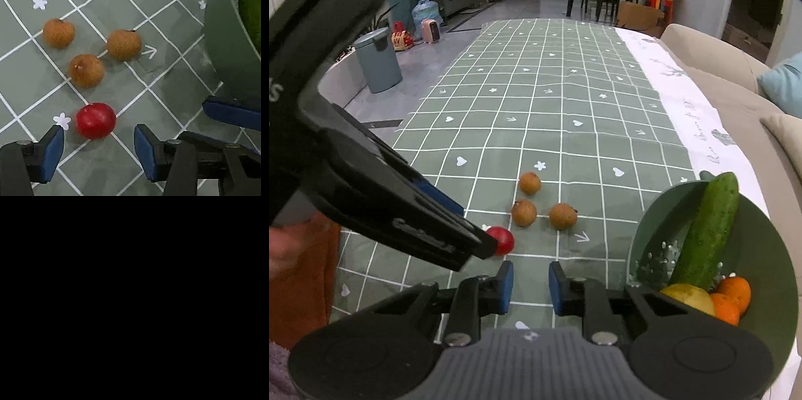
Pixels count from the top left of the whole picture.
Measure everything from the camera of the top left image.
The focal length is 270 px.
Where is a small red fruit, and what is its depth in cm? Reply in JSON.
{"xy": [95, 120], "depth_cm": 18.6}
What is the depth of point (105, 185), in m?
0.190
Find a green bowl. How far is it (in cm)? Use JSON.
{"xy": [227, 28], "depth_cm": 18.8}
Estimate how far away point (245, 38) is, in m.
0.168
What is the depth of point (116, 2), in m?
0.251
